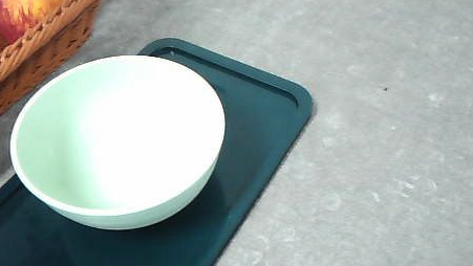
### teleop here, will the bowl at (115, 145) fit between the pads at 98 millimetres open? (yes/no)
No

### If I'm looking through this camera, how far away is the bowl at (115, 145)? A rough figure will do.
Approx. 0.35 metres

